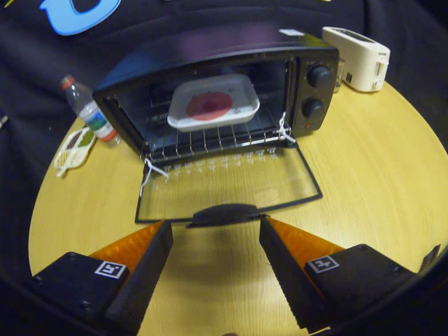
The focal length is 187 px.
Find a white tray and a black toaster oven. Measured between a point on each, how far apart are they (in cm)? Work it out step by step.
White tray: pixel (239, 116), depth ≈ 28.5 cm
Black toaster oven: pixel (222, 94), depth ≈ 33.6 cm
Offset in the image plane ≈ 6.3 cm
Depth offset = 33.6 − 28.5 = 5.1 cm
Straight-line distance = √(offset in the image plane² + depth offset²) = √(6.3² + 5.1²) = 8.1 cm
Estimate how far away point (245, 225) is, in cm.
24.2
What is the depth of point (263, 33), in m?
0.241
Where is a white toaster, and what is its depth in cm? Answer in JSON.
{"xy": [358, 58], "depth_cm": 31.5}
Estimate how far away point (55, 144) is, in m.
0.666
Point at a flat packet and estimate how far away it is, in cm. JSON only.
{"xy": [75, 151], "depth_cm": 42.8}
